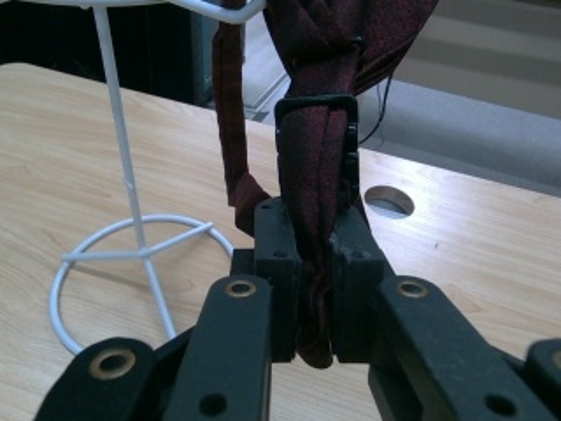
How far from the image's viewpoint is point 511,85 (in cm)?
125.7

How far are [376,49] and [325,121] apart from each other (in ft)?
0.08

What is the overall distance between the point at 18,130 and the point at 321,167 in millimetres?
448

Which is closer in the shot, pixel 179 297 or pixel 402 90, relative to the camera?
pixel 179 297

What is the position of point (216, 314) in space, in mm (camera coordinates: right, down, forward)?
(-11, 18, 64)

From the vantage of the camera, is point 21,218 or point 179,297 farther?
point 21,218

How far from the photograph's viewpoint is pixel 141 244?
10.47 inches

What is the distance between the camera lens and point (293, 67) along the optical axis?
0.10 meters

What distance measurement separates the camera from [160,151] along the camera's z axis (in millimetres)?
404

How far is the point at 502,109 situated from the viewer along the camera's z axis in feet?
6.61

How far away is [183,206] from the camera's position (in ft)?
1.13

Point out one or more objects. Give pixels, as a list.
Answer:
- bow tie [314, 72]

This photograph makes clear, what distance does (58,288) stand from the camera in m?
0.27

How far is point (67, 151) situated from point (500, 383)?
1.414 ft

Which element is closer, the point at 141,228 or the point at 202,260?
the point at 141,228

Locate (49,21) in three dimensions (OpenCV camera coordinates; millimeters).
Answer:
(-754, -617, 1221)

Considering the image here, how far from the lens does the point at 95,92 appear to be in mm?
491

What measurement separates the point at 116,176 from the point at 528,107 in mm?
1378
